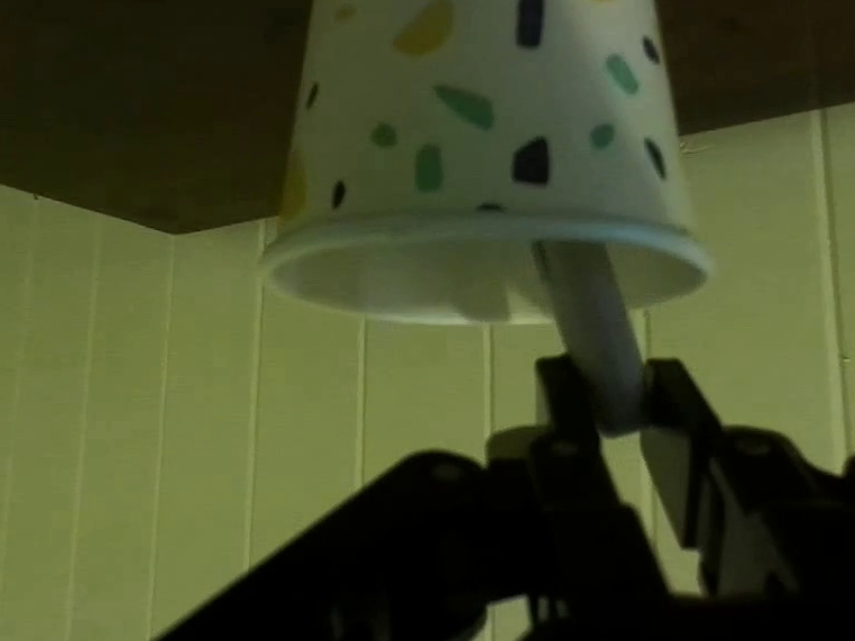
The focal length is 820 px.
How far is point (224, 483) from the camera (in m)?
0.519
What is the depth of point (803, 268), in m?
0.360
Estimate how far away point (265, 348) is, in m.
0.516
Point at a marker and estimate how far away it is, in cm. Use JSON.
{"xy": [590, 321], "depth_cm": 16.1}
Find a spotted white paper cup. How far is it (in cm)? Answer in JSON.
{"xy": [477, 69], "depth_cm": 13.8}
